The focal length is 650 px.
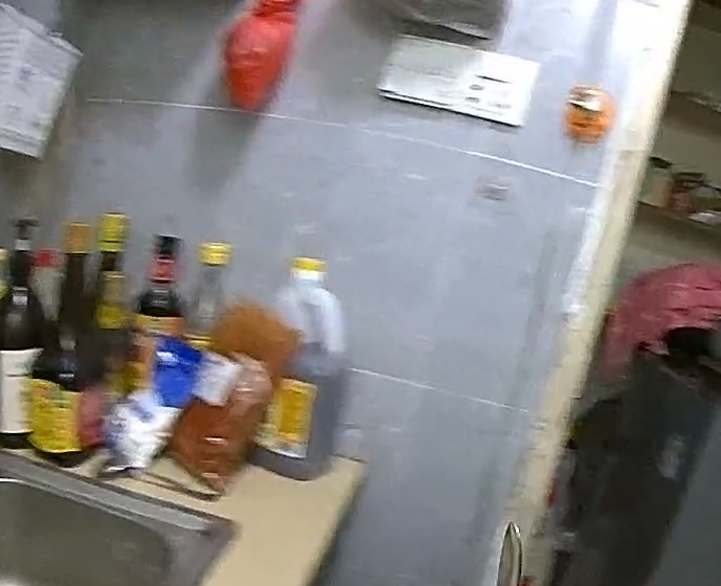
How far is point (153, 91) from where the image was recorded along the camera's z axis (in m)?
0.839

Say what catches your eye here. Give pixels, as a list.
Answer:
- thin steel utensil (513, 564)

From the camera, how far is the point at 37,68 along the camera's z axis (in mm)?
678

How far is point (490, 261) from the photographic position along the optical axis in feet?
2.563

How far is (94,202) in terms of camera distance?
86.6cm

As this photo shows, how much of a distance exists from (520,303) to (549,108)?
24.9 cm

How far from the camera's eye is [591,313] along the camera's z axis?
2.554 feet

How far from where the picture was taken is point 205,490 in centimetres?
68.8

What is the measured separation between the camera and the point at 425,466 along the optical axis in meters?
0.825

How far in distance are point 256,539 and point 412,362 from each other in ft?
1.014

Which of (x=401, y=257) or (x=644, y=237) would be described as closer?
(x=401, y=257)

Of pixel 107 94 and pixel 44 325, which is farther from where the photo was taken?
pixel 107 94

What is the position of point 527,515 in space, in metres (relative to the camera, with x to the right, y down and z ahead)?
(0.224, 0.300, 0.813)

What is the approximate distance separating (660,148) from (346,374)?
64.68 inches

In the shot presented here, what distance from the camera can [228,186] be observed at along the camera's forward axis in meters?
0.832

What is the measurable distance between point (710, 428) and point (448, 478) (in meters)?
0.606

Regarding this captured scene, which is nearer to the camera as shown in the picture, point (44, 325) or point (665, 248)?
point (44, 325)

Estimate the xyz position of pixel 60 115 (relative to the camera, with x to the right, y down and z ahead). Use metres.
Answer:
(-0.422, -0.264, 0.807)
